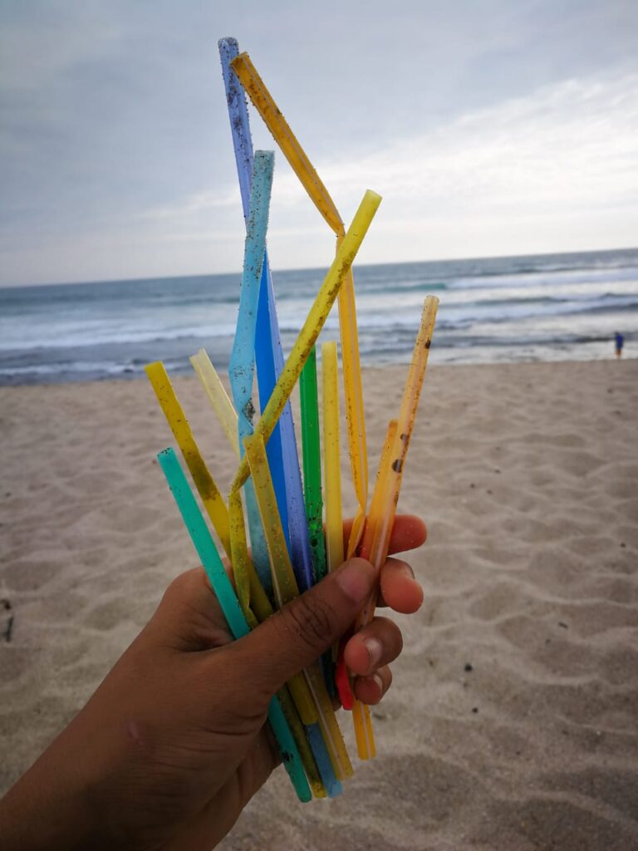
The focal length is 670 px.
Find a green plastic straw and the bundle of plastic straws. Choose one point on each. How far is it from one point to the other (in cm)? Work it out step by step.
Green plastic straw: pixel (228, 606), depth ≈ 25.6 cm
Bundle of plastic straws: pixel (274, 447), depth ≈ 25.1 cm
Difference across the image ≈ 6.3 cm
Depth difference = 25.6 - 25.1 = 0.5 cm
Total distance = sqrt(difference across the image^2 + depth difference^2) = sqrt(6.3^2 + 0.5^2) = 6.3 cm
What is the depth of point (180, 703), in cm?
24.3
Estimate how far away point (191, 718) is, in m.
0.243
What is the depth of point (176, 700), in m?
0.243
